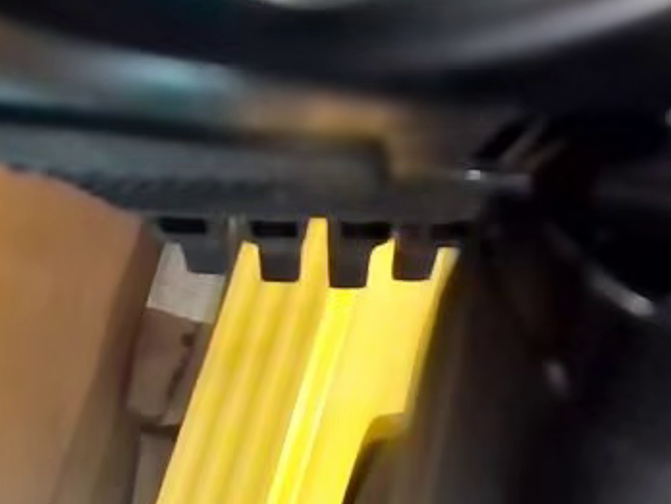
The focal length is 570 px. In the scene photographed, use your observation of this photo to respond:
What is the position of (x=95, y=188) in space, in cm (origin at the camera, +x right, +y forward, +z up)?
(-3.0, 7.2, 0.8)

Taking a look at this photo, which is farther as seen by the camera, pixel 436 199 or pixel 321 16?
pixel 436 199

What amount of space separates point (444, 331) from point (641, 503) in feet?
0.088

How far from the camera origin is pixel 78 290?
457mm

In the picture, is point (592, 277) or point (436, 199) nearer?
point (592, 277)

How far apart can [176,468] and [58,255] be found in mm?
320

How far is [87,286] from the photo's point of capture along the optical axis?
45.5 cm

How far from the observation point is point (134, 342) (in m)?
0.451

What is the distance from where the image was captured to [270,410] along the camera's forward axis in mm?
208

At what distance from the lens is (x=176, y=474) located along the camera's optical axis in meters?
0.211

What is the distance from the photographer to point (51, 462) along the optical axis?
43.0cm

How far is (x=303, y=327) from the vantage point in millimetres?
214

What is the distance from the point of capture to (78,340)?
446 mm

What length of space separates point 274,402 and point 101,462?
1.015 feet

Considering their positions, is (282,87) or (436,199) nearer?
(282,87)

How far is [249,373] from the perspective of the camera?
215mm

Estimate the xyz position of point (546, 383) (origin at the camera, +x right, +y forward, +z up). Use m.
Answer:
(0.017, 0.047, -0.011)

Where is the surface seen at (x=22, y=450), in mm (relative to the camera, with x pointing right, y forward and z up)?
(-252, 444, -160)

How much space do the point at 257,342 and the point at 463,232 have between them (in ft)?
0.480

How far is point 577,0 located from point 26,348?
0.512 metres
